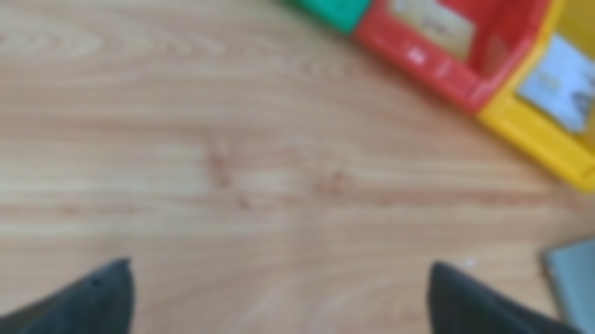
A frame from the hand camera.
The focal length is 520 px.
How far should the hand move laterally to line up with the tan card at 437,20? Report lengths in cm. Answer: Right 13.8cm.
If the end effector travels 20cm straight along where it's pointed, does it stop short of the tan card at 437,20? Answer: Yep.
